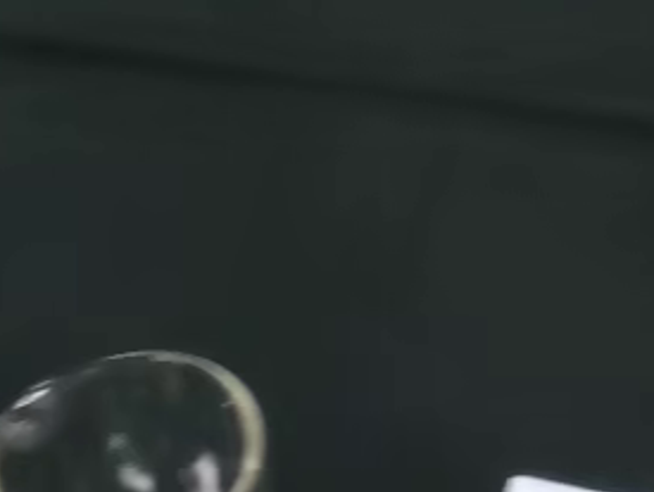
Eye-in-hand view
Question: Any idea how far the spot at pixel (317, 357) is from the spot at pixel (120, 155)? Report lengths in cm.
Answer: roughly 14.0 cm

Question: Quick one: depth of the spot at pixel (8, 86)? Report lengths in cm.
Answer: roughly 64.2 cm

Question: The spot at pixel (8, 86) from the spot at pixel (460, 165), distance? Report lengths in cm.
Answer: roughly 20.0 cm

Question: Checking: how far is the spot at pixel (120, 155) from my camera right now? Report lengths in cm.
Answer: roughly 60.4 cm

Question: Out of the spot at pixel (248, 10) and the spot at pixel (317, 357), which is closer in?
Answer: the spot at pixel (317, 357)

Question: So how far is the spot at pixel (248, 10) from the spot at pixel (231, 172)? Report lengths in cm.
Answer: roughly 10.5 cm

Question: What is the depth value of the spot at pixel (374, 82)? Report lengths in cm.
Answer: roughly 61.9 cm

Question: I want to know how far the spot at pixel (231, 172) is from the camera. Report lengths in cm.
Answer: roughly 59.0 cm

